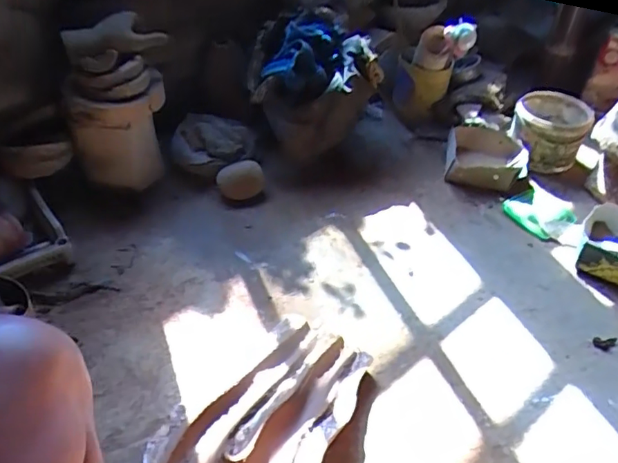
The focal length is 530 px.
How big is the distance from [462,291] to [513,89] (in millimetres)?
785

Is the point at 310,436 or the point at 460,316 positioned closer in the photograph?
the point at 310,436

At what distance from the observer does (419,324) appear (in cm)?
98.0

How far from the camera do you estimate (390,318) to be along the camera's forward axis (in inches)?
38.67

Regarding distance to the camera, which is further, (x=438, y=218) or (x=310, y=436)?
(x=438, y=218)

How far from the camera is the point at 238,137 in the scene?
1210 millimetres

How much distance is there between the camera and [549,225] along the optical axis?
115.8cm

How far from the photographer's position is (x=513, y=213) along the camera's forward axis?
1191mm

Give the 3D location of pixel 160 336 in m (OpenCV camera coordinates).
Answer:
(-0.260, 0.185, 0.934)

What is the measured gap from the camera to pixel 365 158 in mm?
1339

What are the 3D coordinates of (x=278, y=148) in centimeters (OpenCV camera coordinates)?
(-7.3, -19.7, 125.9)

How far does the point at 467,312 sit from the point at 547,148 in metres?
0.49

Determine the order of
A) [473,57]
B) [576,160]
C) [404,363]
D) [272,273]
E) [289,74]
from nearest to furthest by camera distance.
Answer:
[404,363], [272,273], [289,74], [576,160], [473,57]

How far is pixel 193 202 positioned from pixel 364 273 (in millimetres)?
442

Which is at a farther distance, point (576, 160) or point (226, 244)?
point (576, 160)

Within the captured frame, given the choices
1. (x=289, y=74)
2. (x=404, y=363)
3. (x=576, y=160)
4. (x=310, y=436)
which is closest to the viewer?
(x=310, y=436)

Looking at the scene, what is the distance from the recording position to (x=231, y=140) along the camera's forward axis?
47.99 inches

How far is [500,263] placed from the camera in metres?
1.10

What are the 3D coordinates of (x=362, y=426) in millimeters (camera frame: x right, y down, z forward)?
(81, 297, 807)

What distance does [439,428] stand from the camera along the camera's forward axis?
82.5 cm

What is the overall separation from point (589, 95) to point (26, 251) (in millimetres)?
1482

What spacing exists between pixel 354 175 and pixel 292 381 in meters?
0.62

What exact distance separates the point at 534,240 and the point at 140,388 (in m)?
0.84
